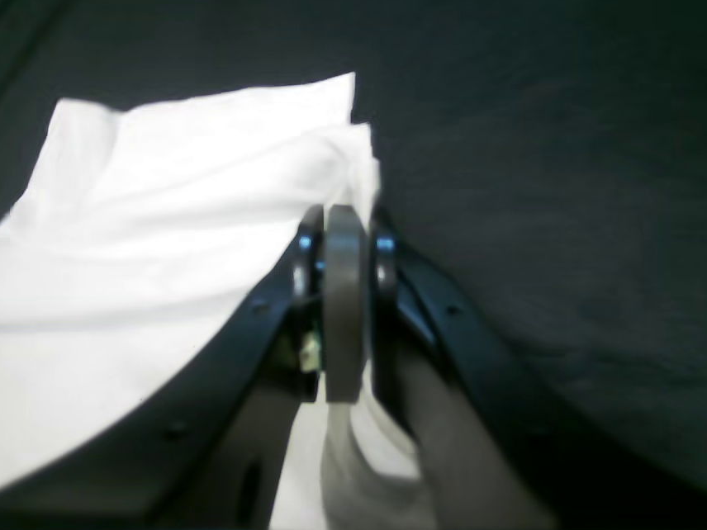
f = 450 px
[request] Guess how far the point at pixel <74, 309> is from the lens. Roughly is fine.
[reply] 19 cm
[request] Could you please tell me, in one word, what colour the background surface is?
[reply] Black
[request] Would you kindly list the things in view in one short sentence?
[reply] A piece of white fabric, a dark surface and the gripper's dark fingers are in view.
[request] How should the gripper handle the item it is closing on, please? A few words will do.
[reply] Pinch the fabric gently but firmly
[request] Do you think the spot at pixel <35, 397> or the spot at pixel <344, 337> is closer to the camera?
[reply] The spot at pixel <344, 337>
